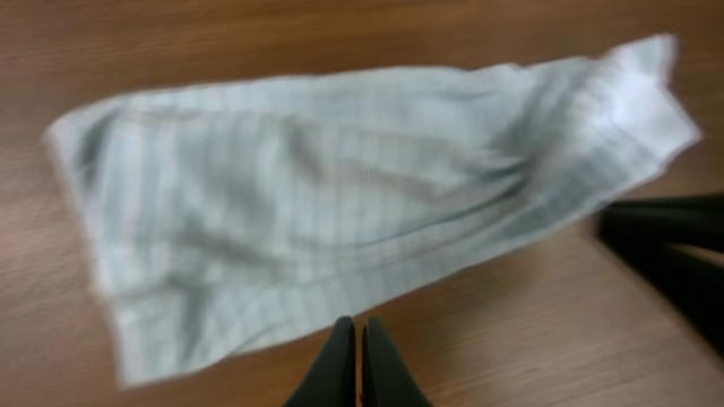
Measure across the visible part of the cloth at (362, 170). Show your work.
Physical size ≈ 33.0 cm
Edges: (91, 253), (667, 78)
Size in the image = √((667 − 91)² + (253 − 78)²) = 602 px
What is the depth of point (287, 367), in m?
0.179
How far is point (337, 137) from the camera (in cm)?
18.3
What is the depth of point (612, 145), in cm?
21.2
